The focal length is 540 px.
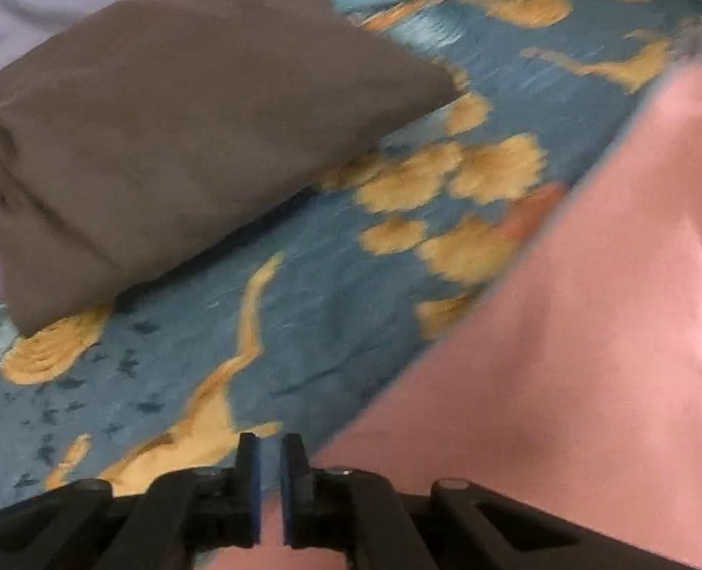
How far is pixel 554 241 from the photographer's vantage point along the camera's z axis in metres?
0.210

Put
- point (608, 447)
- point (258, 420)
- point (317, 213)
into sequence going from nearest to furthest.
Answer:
point (608, 447), point (258, 420), point (317, 213)

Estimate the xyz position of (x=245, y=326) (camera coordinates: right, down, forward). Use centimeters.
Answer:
(-5.0, 2.0, 24.8)

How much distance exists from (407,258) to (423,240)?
1.4 cm

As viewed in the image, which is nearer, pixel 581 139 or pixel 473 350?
pixel 473 350

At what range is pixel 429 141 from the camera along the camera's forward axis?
30.5cm

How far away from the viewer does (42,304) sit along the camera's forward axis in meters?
0.210

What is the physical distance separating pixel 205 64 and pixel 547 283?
185 millimetres

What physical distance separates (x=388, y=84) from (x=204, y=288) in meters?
0.137

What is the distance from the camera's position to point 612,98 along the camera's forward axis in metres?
0.316

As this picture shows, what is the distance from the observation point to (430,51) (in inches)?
14.58

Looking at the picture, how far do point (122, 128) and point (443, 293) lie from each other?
16.7cm

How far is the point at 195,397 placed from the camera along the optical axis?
0.231 meters

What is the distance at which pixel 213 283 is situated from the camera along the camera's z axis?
0.267 meters

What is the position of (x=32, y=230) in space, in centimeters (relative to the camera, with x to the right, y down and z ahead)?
(-14.5, -2.7, 21.3)

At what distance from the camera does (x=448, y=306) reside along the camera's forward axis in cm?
23.8

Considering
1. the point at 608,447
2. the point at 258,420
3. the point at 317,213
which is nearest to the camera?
the point at 608,447

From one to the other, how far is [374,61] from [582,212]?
0.388 feet

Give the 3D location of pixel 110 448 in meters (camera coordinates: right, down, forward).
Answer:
(-0.111, 0.077, 0.222)

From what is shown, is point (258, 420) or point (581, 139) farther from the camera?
point (581, 139)

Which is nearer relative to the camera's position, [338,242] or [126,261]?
[126,261]

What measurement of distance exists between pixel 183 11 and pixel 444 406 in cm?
25.4

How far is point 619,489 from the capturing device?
165 mm
